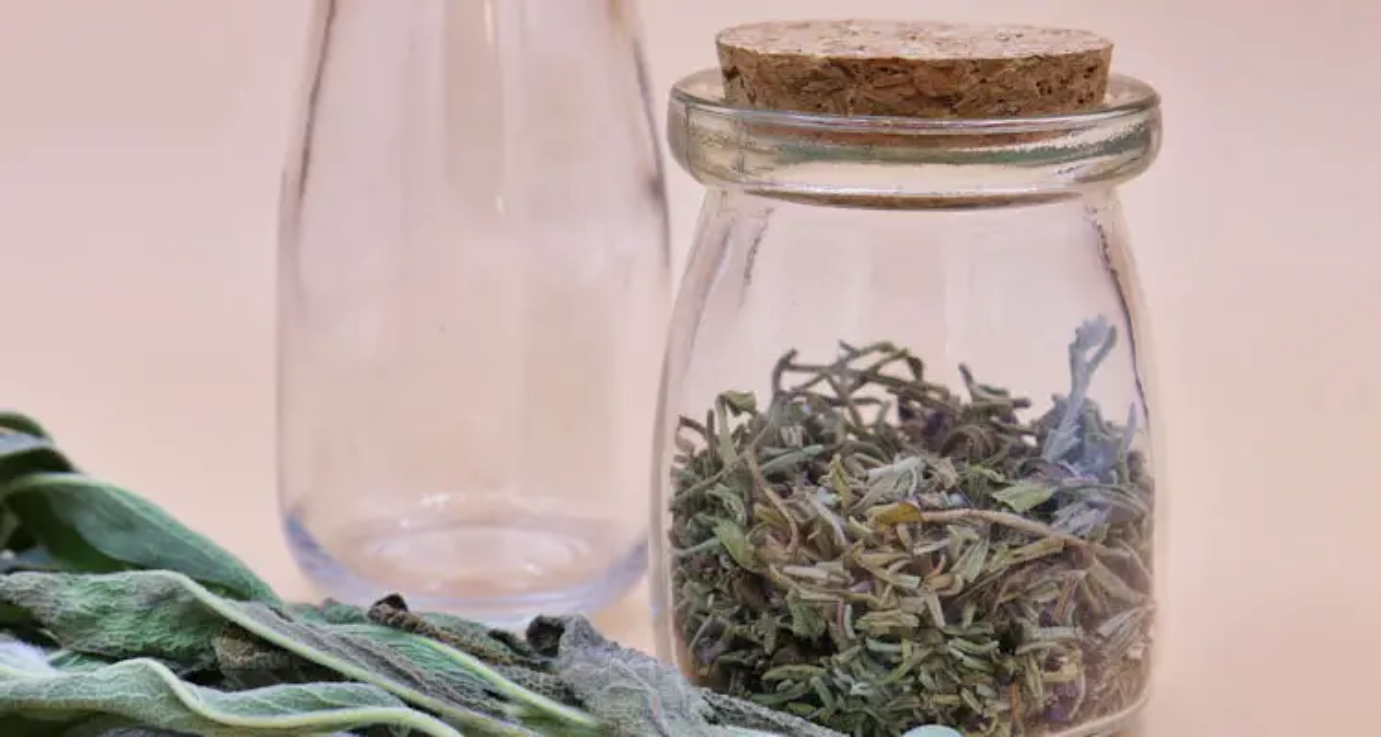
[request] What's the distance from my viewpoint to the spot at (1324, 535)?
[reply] around 48.2 cm
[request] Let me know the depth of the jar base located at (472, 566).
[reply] around 44.6 cm
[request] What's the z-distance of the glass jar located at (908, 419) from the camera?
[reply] around 36.5 cm
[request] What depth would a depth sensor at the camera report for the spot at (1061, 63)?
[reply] around 35.3 cm
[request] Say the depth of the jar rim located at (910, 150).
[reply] around 35.0 cm
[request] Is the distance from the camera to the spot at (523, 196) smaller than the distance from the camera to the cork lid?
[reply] no
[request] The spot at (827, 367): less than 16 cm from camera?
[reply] no
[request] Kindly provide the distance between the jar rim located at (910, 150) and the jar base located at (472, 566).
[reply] around 12.6 cm
